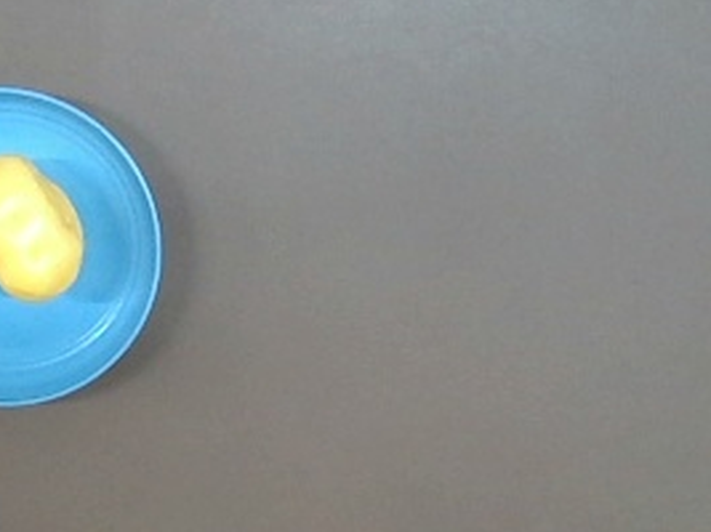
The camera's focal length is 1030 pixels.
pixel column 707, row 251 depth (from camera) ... 68.5 centimeters
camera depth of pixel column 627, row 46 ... 65.2 centimeters
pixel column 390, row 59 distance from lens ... 63.5 centimeters
